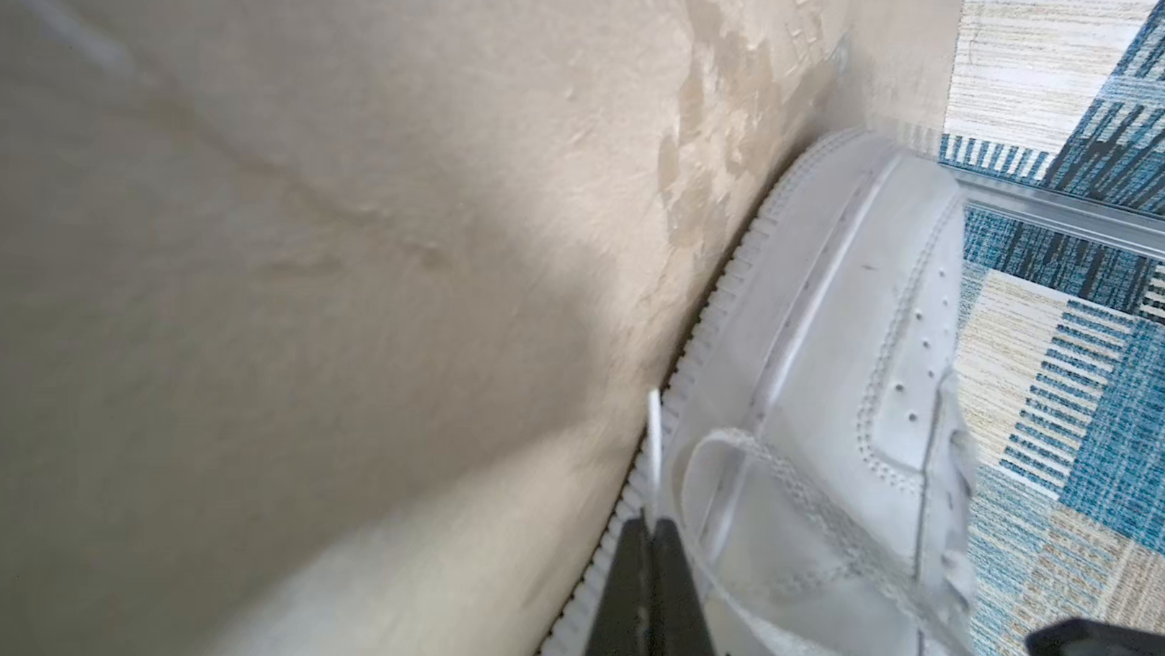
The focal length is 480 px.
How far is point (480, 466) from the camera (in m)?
0.087
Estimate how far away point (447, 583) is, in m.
0.091
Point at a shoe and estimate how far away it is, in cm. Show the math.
Pixel: (820, 459)
Edge pixels: (664, 458), (962, 420)
Size in the image = √((962 − 664)² + (458 − 420)²) = 300 px
Real size ≈ 7.8 cm
Distance from the camera = focal length × real size ÷ size in the image = 480 × 7.8 ÷ 300 = 12.5 cm
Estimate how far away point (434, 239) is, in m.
0.063
